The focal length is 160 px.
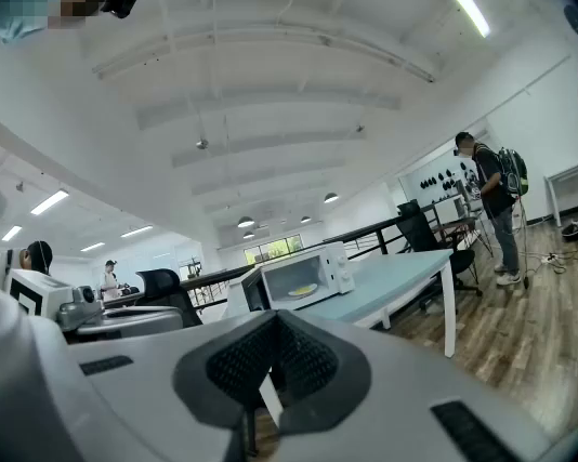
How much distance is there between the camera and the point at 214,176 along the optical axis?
4.003 m

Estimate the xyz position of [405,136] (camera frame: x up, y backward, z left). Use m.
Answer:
(2.488, -3.534, -3.161)

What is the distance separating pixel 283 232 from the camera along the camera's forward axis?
22.158 feet

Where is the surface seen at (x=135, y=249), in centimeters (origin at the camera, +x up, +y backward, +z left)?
(-63.5, -404.2, 498.1)

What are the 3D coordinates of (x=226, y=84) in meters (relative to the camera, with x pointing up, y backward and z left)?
(2.340, -1.952, 0.954)

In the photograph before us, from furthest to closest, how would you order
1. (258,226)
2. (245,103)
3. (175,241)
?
1. (258,226)
2. (175,241)
3. (245,103)

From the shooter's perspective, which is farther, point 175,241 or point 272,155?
point 175,241

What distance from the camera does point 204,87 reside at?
1.805 m

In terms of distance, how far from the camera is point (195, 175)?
12.036 ft

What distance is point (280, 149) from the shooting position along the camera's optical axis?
3939mm

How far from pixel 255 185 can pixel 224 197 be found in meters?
1.087

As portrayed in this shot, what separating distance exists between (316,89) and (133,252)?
6.749 m

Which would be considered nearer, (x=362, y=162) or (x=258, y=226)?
(x=362, y=162)

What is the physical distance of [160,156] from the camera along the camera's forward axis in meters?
2.616

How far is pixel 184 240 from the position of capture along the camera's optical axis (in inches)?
194.08

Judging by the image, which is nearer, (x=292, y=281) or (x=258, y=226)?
(x=292, y=281)

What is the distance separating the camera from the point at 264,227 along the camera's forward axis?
6.624 meters

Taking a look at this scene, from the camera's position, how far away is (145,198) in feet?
7.954

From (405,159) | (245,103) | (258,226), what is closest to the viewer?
(245,103)

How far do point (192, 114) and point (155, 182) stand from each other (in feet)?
5.271

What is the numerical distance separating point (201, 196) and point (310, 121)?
11.824 ft

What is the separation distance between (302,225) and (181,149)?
17.423 ft

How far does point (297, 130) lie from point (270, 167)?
1.348 m
